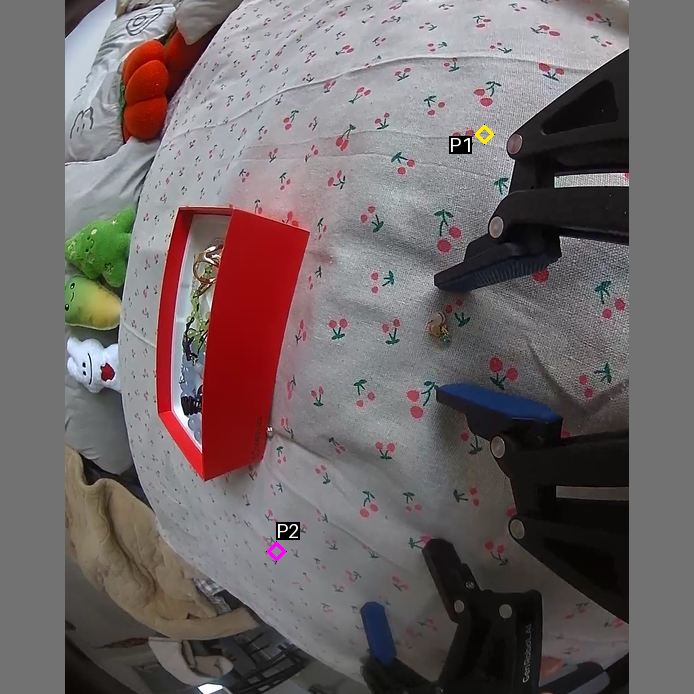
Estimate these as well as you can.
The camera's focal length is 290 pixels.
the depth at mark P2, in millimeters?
210mm
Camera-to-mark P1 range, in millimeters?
90mm
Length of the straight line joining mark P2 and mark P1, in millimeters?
335mm
